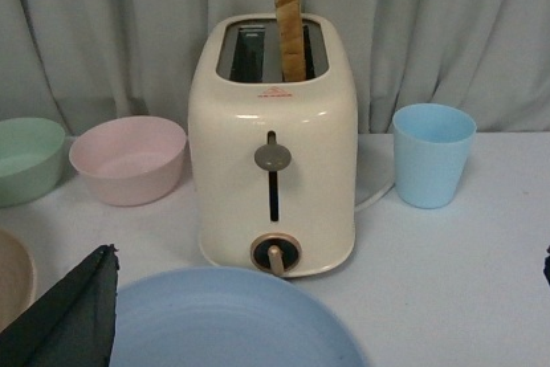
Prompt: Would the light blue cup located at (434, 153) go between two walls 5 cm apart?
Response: No.

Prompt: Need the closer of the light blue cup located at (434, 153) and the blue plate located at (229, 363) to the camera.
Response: blue plate

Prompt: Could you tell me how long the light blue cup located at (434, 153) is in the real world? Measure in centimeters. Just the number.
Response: 10.2

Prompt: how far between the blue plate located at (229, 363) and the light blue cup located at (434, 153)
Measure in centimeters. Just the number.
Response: 24.6

